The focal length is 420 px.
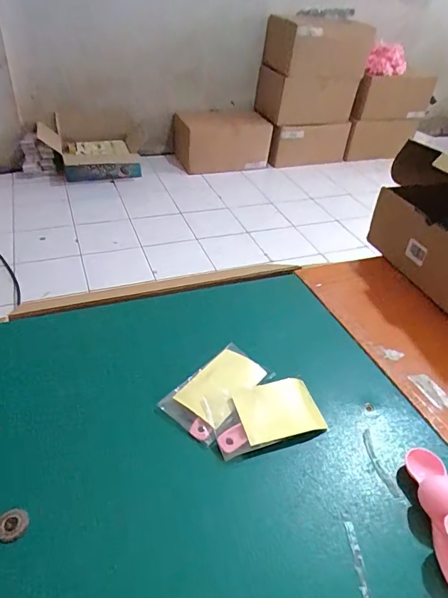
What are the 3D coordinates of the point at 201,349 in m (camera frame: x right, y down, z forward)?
(-0.027, 0.061, 0.505)

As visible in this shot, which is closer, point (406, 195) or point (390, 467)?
point (390, 467)

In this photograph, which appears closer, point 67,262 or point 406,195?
point 406,195

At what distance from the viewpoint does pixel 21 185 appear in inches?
100.45

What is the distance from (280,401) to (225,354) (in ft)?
0.297

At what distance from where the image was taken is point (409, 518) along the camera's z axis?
0.372m

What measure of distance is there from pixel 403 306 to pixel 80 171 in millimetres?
2454

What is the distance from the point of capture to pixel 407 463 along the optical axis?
0.401 metres

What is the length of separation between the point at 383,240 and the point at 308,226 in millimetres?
1864

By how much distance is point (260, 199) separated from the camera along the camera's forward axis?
2.659m

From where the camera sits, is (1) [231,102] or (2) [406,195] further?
(1) [231,102]

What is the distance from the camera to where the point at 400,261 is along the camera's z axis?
65.2 cm

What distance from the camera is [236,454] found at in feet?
1.318

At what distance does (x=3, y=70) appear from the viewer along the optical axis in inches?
89.81

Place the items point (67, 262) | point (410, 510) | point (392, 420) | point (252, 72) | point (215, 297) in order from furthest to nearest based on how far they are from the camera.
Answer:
point (252, 72)
point (67, 262)
point (215, 297)
point (392, 420)
point (410, 510)

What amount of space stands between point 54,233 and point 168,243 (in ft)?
1.959

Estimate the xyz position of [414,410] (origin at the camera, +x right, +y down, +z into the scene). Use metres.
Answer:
(0.209, 0.122, 0.456)

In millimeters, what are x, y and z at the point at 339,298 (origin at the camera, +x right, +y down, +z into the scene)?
(171, -1, 616)

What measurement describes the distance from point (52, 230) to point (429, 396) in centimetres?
214.8

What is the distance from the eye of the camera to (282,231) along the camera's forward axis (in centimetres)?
243.8

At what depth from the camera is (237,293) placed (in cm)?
59.6

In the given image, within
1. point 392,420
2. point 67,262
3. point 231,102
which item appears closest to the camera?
point 392,420

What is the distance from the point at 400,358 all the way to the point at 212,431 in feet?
0.874
